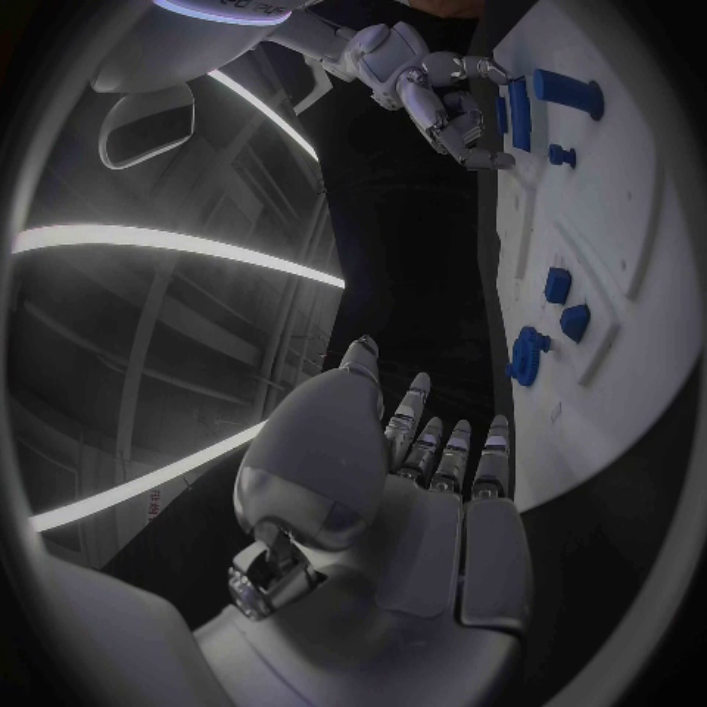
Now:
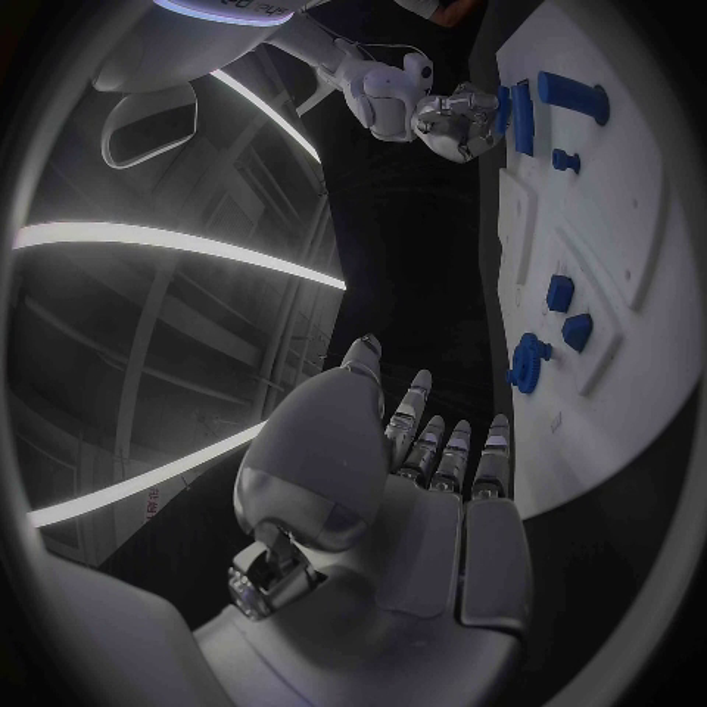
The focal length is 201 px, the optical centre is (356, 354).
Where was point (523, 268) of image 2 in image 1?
[521, 263]
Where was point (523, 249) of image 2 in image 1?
[521, 244]
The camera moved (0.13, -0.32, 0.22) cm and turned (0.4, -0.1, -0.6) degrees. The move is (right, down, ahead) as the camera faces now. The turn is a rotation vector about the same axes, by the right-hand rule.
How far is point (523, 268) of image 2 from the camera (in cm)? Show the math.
Same point in image 1: (521, 263)
Lens distortion: too large to triangulate
Depth ≈ 19.9 cm
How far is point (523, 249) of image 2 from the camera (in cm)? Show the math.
Same point in image 1: (521, 244)
Lens distortion: too large to triangulate
Depth ≈ 18.7 cm
